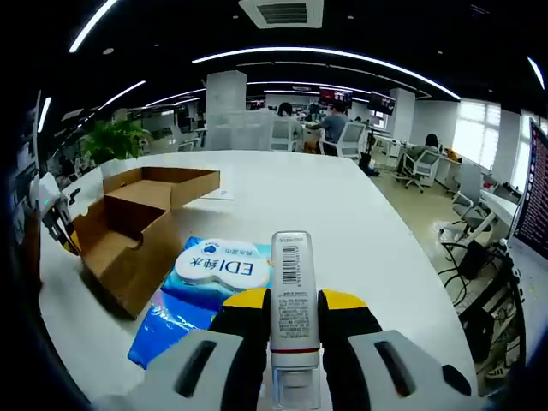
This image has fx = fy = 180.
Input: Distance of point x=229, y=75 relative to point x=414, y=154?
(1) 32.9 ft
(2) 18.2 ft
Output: (2) 18.2 ft
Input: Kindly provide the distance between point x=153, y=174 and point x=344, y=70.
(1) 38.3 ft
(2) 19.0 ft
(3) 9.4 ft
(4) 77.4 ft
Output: (2) 19.0 ft
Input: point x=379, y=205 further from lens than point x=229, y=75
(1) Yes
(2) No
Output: (2) No
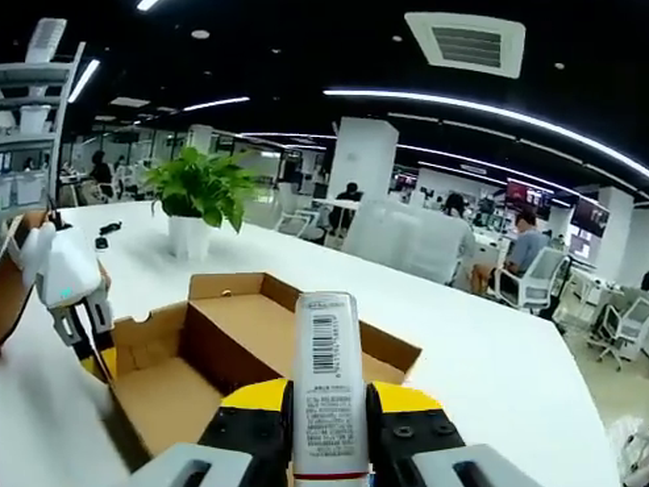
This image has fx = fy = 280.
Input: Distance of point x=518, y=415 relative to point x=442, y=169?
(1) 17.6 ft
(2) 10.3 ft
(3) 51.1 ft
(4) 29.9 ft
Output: (1) 17.6 ft
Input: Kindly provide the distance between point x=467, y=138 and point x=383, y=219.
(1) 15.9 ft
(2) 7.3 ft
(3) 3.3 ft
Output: (1) 15.9 ft
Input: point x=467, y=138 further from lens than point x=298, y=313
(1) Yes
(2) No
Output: (1) Yes
